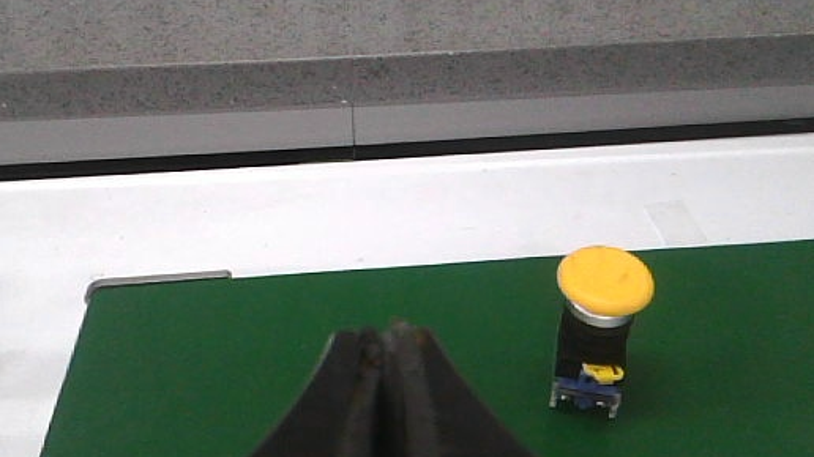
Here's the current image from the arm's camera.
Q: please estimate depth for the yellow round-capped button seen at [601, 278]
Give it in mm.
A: about 328 mm
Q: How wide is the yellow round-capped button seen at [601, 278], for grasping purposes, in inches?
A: about 1.5 in
